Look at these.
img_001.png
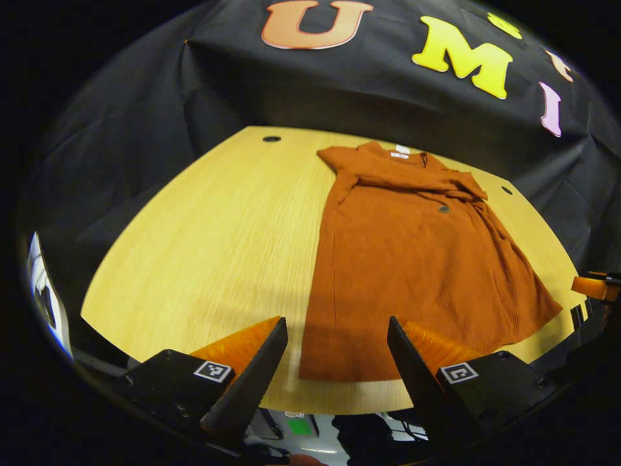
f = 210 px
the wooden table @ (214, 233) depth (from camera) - 0.275 m
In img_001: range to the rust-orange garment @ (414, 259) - 0.257 m
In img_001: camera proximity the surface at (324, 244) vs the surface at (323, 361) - the surface at (323, 361)
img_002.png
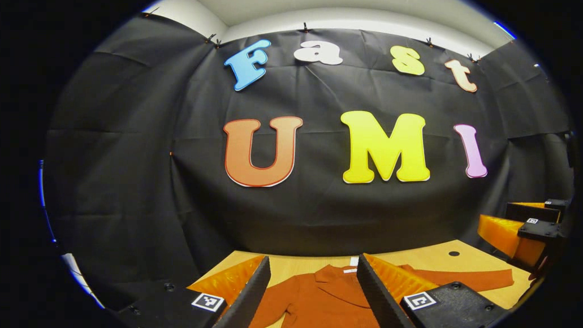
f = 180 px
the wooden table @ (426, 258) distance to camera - 0.465 m
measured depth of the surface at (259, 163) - 0.707 m
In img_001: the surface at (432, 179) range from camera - 0.397 m
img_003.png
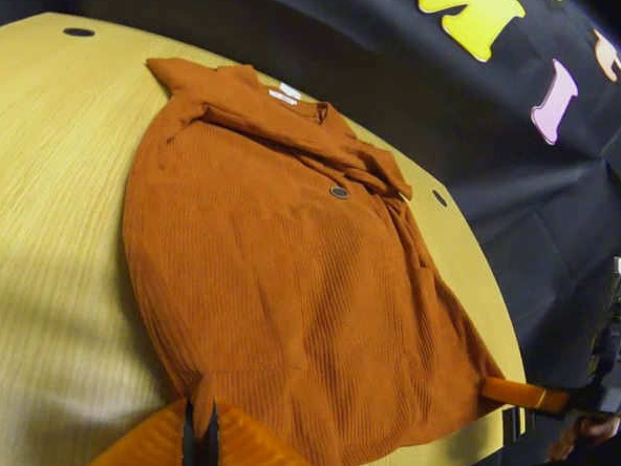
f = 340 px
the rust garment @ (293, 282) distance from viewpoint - 0.249 m
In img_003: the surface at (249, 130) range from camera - 0.364 m
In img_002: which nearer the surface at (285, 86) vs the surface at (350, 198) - the surface at (350, 198)
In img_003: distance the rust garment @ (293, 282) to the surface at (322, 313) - 0.034 m
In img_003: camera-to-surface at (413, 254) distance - 0.411 m
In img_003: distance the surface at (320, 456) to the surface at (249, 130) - 0.356 m
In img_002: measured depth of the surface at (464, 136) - 0.562 m
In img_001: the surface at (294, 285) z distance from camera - 0.227 m
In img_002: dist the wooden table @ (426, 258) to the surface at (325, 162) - 0.609 m
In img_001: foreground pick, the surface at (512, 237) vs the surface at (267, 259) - the surface at (267, 259)
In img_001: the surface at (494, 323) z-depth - 0.168 m
